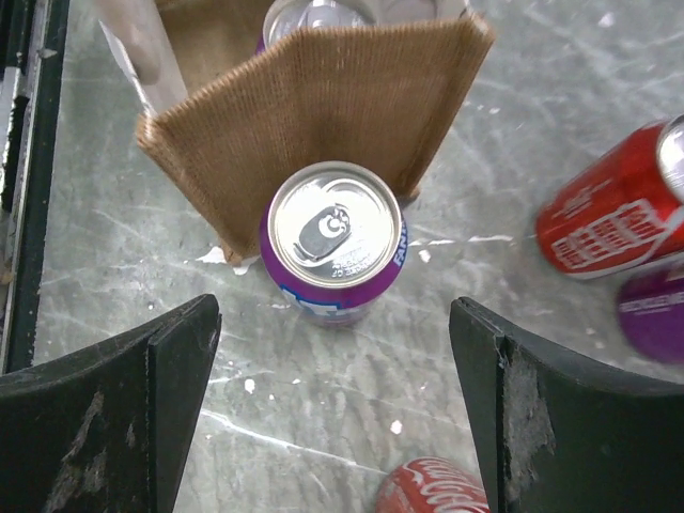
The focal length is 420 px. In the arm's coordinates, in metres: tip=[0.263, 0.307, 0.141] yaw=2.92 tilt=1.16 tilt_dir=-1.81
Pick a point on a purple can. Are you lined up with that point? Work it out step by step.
Purple can: at (333, 241)
Spot straight below the gripper: (338, 311)
Error right in the picture ≈ -0.003 m
Error up in the picture ≈ 0.026 m
Picture right, in the arm's axes = (cos(yaw), sin(yaw)) = (cos(2.92), sin(2.92)) = (-0.976, 0.220)
Picture up, in the arm's axes = (-sin(yaw), cos(yaw)) = (-0.220, -0.976)
Move = error right · picture right + error up · picture up = -0.003 · (-0.976, 0.220) + 0.026 · (-0.220, -0.976) = (-0.003, -0.026) m
Goal = tip + move = (0.263, 0.307) + (-0.003, -0.026) = (0.260, 0.281) m
Distance to move = √((-0.003)² + (-0.026)²) = 0.026 m
Lined up (within 0.02 m)? 0.026 ≥ 0.02, so no
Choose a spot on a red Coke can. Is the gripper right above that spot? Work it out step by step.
Red Coke can: at (616, 219)
Spot straight below the gripper: (338, 311)
Error right in the picture ≈ 0.139 m
Error up in the picture ≈ 0.050 m
Picture right, in the arm's axes = (cos(yaw), sin(yaw)) = (cos(2.92), sin(2.92)) = (-0.976, 0.220)
Picture up, in the arm's axes = (-sin(yaw), cos(yaw)) = (-0.220, -0.976)
Move = error right · picture right + error up · picture up = 0.139 · (-0.976, 0.220) + 0.050 · (-0.220, -0.976) = (-0.147, -0.018) m
Goal = tip + move = (0.263, 0.307) + (-0.147, -0.018) = (0.116, 0.289) m
Distance to move = √((-0.147)² + (-0.018)²) = 0.148 m
Lined up (within 0.02 m)? 0.148 ≥ 0.02, so no
